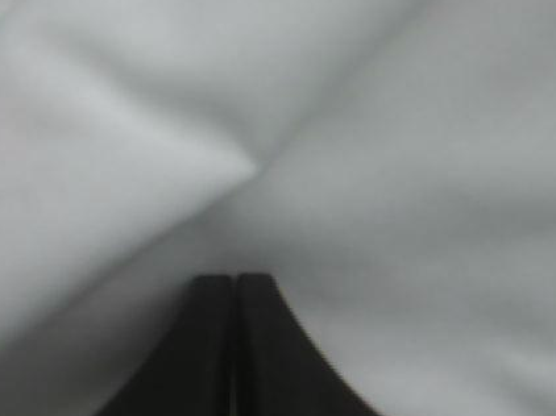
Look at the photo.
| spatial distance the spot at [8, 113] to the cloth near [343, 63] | 0.055 metres |
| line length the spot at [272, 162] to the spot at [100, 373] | 0.049 metres |
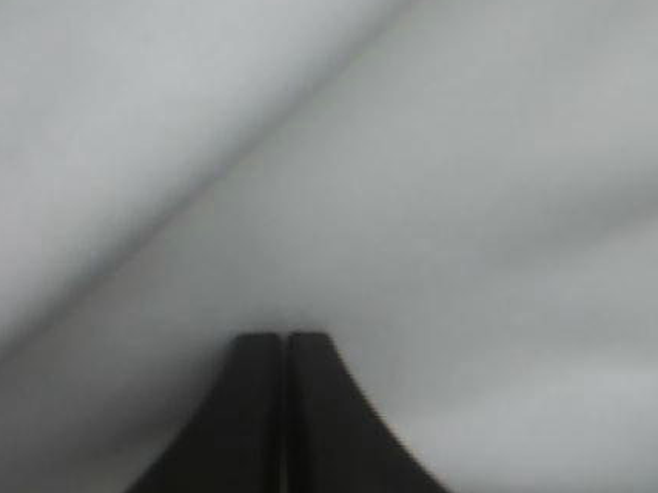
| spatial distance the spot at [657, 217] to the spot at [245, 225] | 0.069 metres |
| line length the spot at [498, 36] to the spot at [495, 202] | 0.026 metres |
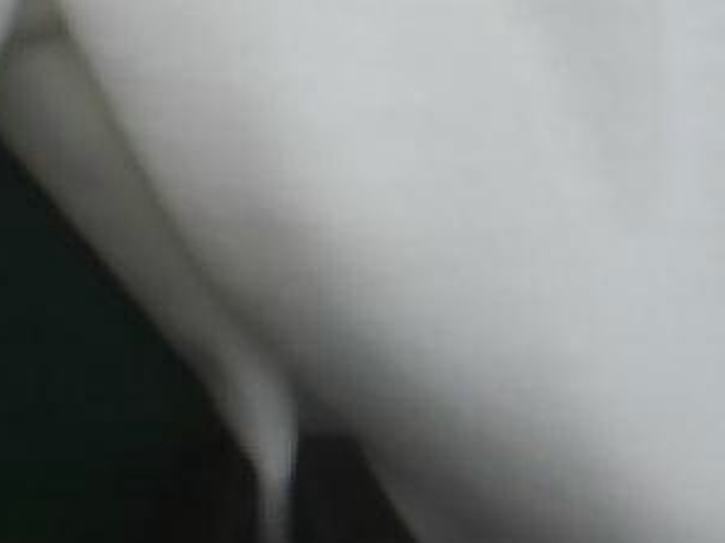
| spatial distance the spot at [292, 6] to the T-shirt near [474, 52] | 0.018 metres |
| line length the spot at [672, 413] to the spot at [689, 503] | 0.009 metres |
